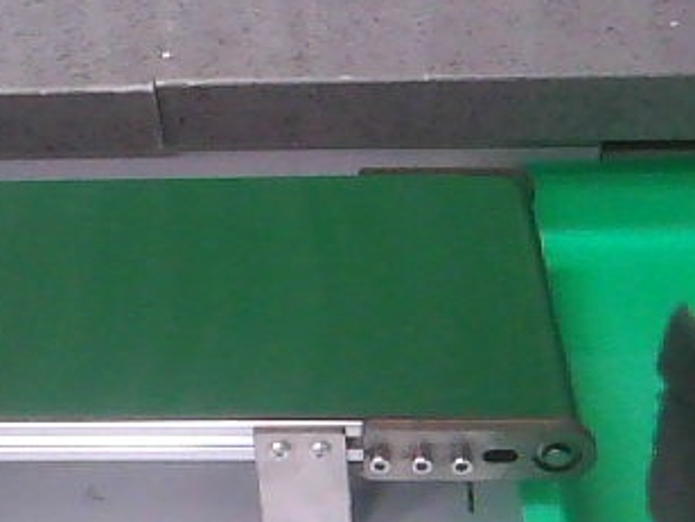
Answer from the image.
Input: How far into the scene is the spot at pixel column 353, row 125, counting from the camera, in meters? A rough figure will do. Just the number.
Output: 0.56
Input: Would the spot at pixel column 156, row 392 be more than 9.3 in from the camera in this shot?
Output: yes
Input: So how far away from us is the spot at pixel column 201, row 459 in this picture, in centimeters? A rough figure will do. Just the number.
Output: 42
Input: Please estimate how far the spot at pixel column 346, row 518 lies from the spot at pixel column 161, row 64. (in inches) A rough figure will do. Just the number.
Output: 10
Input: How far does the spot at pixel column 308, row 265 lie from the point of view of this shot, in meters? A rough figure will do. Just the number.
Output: 0.47
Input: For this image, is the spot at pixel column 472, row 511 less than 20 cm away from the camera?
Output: no
